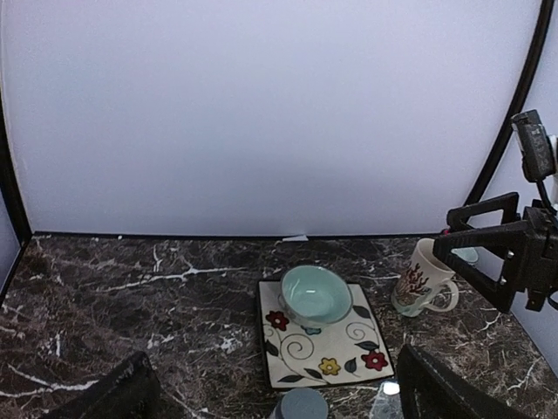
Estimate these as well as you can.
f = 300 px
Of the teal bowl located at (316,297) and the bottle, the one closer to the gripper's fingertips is the bottle.
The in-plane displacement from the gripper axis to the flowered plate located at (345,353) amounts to 0.11 m right and 0.30 m down.
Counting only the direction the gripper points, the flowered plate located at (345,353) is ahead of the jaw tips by 0.24 m.
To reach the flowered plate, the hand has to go right.
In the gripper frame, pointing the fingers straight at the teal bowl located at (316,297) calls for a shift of 0.07 m right and 0.24 m down.
